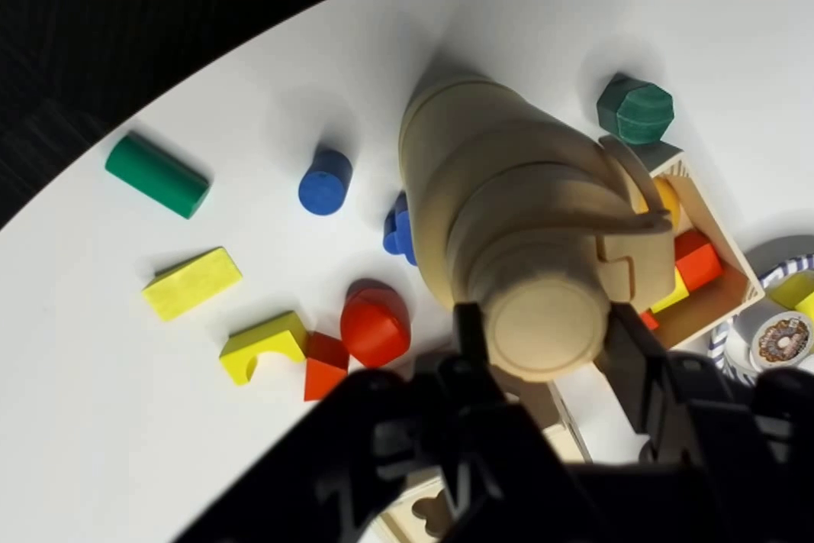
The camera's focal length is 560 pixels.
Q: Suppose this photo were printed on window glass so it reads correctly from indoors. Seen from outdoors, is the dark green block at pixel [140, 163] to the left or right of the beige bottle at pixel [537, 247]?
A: right
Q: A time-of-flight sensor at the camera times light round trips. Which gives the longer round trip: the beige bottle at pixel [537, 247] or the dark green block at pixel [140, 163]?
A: the dark green block
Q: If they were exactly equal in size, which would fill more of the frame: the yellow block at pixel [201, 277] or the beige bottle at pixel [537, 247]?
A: the beige bottle
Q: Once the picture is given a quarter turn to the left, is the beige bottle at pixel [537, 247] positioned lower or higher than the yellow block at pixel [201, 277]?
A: higher
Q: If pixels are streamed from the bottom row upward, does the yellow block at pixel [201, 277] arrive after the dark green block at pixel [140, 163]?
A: no
